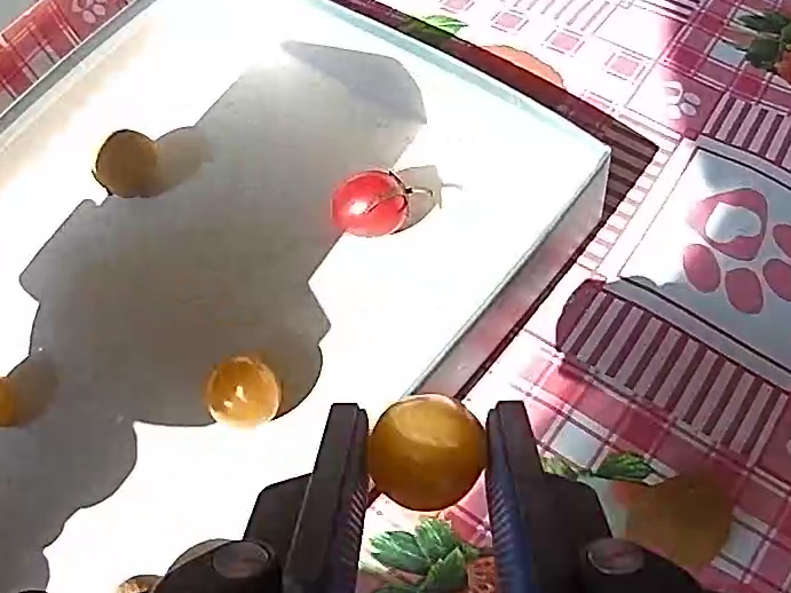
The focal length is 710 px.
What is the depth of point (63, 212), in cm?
25.6
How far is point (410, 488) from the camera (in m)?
0.112
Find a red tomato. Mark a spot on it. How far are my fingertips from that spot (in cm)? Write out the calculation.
Where the fingertips would meet: at (427, 442), depth ≈ 12.9 cm
Red tomato: at (372, 203), depth ≈ 21.5 cm
Forward = object depth − fingertip depth = 21.5 − 12.9 = 8.6 cm
Right of the fingertips ≈ -1.6 cm
Down from the fingertips ≈ -5.0 cm
Distance = √(forward² + right² + down²) = √(8.6² + (-1.6)² + (-5.0)²) = 10.1 cm
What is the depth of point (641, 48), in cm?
25.9
